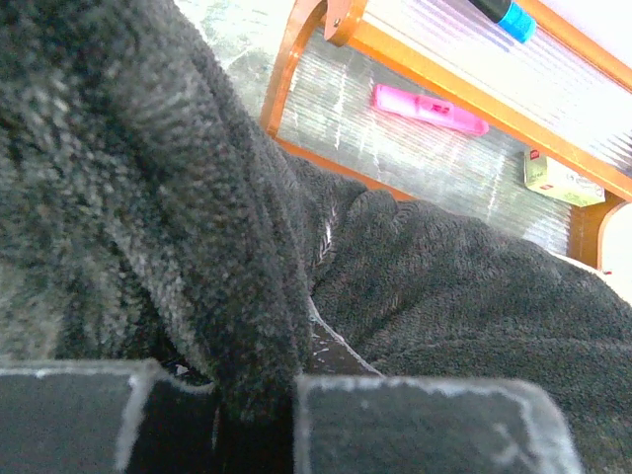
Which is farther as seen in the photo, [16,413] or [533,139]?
[533,139]

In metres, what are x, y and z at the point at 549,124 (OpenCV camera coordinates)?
(0.213, -0.102, 0.397)

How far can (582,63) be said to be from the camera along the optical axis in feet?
1.41

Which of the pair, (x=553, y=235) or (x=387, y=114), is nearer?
(x=387, y=114)

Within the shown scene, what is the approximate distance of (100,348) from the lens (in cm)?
7.4

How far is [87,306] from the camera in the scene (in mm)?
72

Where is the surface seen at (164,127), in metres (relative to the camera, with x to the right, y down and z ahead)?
(-0.022, -0.016, 0.061)

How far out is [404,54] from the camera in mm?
321

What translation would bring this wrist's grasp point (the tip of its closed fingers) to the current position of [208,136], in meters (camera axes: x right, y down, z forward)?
(-0.004, -0.034, -0.084)

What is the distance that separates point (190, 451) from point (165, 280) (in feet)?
0.09

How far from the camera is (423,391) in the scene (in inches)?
1.32

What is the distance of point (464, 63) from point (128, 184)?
1.189 ft

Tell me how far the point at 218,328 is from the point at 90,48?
43mm

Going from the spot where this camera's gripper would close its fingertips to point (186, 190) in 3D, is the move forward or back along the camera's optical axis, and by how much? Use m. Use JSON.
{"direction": "back", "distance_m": 0.086}

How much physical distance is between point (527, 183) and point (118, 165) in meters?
0.59

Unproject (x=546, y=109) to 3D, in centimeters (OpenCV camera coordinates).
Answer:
(21.2, -11.8, 40.0)

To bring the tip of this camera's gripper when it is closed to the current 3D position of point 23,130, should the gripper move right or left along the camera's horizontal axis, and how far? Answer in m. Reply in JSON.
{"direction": "left", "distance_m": 0.029}

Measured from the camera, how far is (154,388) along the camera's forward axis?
33 millimetres

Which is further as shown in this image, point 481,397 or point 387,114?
point 387,114

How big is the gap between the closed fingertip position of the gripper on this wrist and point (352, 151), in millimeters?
349

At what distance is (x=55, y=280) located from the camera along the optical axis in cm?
7.0

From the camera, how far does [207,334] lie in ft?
0.21

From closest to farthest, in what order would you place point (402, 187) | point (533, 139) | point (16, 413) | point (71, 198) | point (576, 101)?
1. point (16, 413)
2. point (71, 198)
3. point (533, 139)
4. point (576, 101)
5. point (402, 187)

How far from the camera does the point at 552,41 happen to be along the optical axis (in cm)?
41.3

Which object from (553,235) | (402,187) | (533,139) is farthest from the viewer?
(553,235)
